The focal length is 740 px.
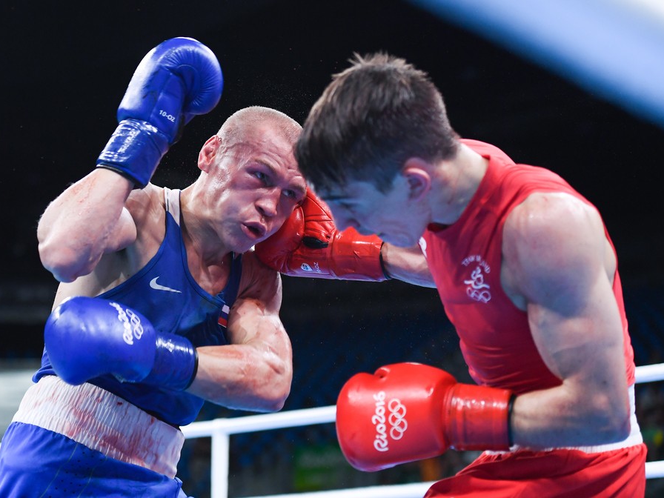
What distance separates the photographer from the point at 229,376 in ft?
6.66

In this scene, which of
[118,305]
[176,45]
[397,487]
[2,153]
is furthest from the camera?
[2,153]

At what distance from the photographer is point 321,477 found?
29.1ft

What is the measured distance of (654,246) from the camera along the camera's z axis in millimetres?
10235

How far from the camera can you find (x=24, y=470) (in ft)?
6.61

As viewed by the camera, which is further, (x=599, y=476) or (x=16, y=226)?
(x=16, y=226)

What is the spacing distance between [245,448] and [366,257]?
22.8ft

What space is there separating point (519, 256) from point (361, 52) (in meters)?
9.28

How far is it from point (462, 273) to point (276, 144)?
862mm

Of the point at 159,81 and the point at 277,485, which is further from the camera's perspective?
the point at 277,485

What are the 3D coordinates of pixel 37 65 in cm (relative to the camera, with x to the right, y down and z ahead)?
(-409, -255, 1025)

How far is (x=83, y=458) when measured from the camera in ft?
6.67

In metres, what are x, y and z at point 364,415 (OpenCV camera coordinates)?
(0.07, 0.37, 1.66)

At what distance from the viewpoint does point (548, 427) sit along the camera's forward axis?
4.96 ft

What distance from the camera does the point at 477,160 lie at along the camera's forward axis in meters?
1.69

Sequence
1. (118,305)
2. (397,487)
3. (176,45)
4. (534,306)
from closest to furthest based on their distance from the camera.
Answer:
(534,306) < (118,305) < (176,45) < (397,487)

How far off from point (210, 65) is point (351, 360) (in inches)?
306

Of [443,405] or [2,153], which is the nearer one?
[443,405]

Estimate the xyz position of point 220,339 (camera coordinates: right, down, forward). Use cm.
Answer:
(-35, 29, 235)

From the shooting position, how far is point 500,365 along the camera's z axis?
1.72 metres

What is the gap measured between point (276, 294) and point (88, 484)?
83 centimetres

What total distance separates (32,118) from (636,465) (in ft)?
35.2

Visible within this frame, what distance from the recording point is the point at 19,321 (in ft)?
37.2
